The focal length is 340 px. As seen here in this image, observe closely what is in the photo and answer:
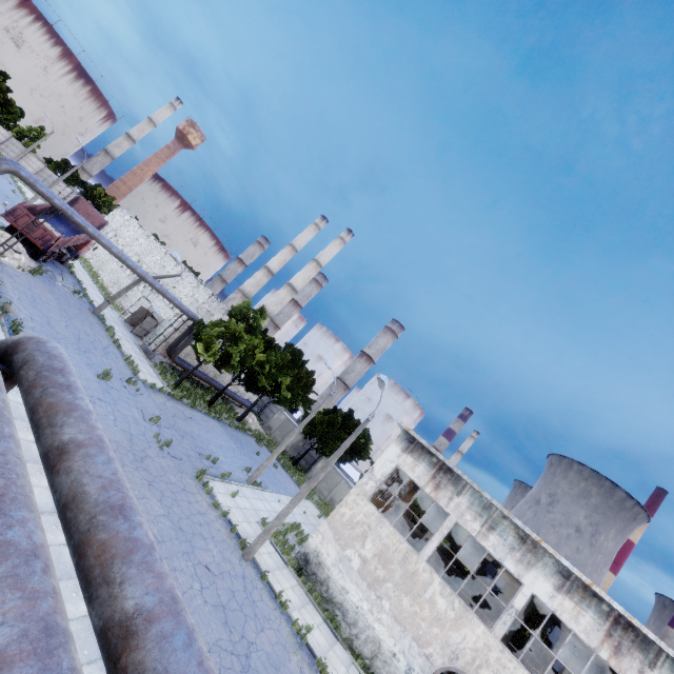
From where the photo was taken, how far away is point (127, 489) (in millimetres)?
3385

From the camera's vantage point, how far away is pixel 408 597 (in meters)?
16.7

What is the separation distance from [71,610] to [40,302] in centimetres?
1960

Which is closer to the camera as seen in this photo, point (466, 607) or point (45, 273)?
point (466, 607)

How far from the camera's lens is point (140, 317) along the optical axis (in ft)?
111

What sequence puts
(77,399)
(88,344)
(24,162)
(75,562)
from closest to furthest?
(75,562), (77,399), (88,344), (24,162)

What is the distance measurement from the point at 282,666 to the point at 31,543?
46.1 feet

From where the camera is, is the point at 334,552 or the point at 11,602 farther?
the point at 334,552

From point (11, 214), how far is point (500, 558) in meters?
37.1

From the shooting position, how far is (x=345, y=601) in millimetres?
17297

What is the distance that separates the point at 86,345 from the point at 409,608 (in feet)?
76.7

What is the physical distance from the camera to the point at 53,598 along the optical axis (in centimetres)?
202

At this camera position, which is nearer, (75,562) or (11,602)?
(11,602)

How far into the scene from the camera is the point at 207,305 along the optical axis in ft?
109

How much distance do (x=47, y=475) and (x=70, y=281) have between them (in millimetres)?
33757

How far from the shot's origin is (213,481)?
19516 millimetres

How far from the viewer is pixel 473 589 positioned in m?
30.2

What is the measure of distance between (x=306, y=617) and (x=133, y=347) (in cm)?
2385

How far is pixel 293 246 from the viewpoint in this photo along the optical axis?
6153cm

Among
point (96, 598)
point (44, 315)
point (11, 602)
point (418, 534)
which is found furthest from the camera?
point (418, 534)

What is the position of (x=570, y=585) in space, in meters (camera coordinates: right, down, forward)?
(10.62, 11.29, 15.34)

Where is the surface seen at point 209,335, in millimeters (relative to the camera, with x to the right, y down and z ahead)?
(-10293, -127, 27109)

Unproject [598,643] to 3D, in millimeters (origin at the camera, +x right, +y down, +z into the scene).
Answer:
(11054, 12967, 14234)
